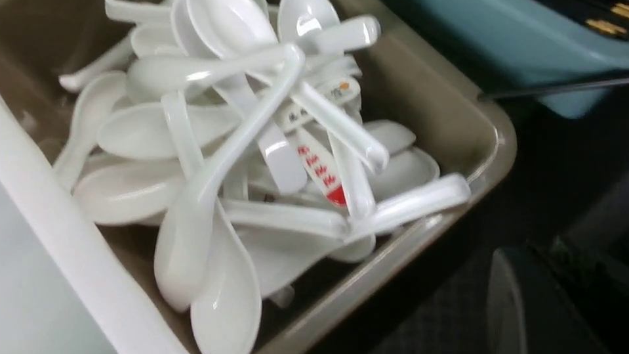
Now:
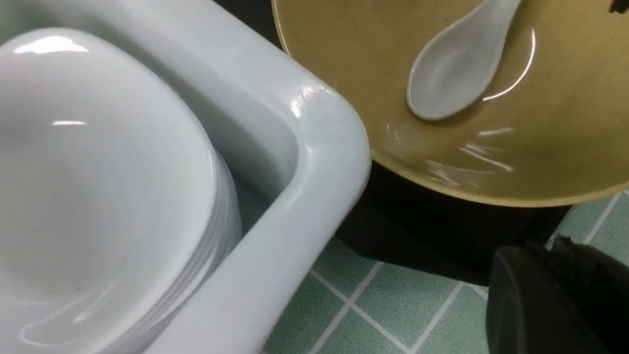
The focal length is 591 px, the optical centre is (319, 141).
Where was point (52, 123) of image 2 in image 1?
out of view
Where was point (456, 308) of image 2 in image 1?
out of view
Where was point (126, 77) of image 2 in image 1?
out of view
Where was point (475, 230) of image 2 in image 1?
out of view
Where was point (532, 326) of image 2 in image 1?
on the gripper
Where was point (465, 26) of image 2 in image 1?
out of view
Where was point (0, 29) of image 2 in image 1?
out of view
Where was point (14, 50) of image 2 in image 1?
out of view
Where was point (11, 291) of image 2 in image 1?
out of view
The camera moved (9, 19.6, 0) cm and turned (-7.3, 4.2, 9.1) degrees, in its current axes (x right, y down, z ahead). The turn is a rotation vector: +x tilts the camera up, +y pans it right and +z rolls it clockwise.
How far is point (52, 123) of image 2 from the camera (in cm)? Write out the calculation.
Match in image 1: out of view, so can't triangulate
Depth ≈ 25.2 cm
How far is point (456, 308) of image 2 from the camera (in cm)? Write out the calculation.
Match in image 1: out of view, so can't triangulate
Depth ≈ 31.3 cm
